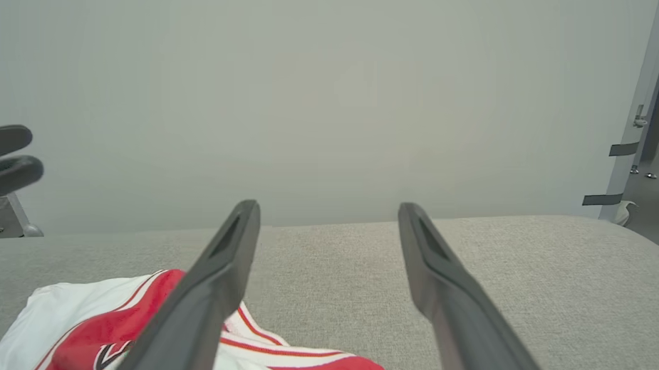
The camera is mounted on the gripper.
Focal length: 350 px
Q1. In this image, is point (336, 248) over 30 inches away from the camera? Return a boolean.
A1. False

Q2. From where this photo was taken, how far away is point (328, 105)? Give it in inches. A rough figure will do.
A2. Approx. 22 inches.

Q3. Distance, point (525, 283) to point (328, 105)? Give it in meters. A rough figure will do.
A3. Approx. 0.38 meters.

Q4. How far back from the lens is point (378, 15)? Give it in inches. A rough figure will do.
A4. Approx. 20 inches.

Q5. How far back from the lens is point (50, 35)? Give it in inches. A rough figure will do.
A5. Approx. 22 inches.

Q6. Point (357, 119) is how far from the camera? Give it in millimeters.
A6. Approx. 575 millimeters.

